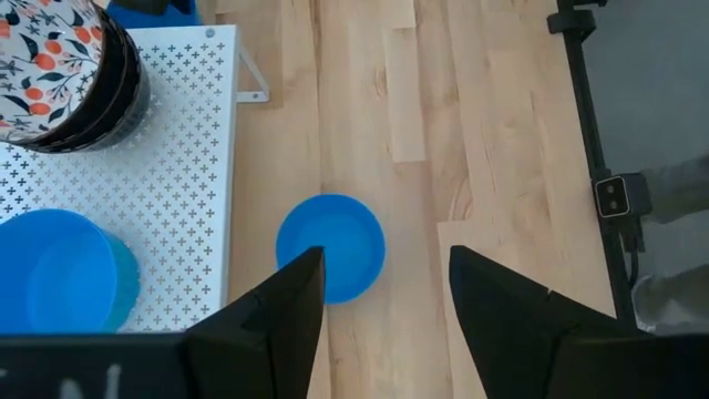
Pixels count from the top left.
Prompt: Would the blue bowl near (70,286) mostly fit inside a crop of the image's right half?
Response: no

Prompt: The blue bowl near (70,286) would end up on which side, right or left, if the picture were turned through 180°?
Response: right

